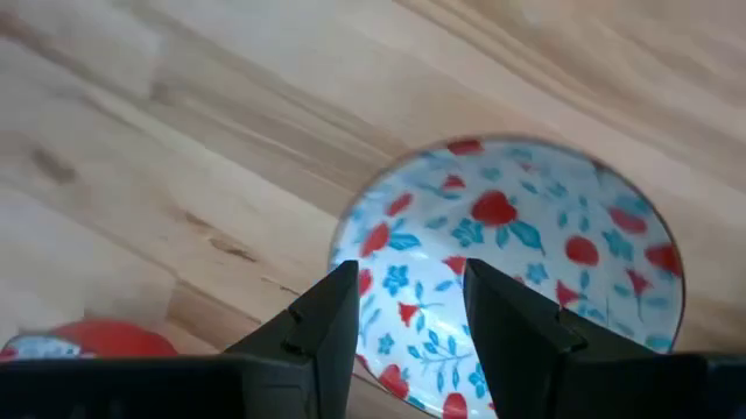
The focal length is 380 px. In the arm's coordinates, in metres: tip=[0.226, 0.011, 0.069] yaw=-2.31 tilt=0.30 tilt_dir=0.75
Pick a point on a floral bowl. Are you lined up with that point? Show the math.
Floral bowl: pixel (504, 199)
Going straight down, the gripper lands at: (450, 201)
Gap right in the image: about 0.023 m
Gap up in the image: about 0.002 m
Image right, in the arm's axes = (cos(yaw), sin(yaw)) = (cos(-2.31), sin(-2.31)) = (-0.674, -0.739)
Image up, in the arm's axes = (-sin(yaw), cos(yaw)) = (0.739, -0.674)
Move = gap right * image right + gap up * image up = 0.023 * (-0.674, -0.739) + 0.002 * (0.739, -0.674) = (-0.014, -0.018) m
New position = tip + move = (0.226, 0.011) + (-0.014, -0.018) = (0.212, -0.007) m
Length of the move = sqrt((-0.014)^2 + (-0.018)^2) = 0.023 m
Lined up (within 0.02 m)? 0.023 >= 0.02, so no
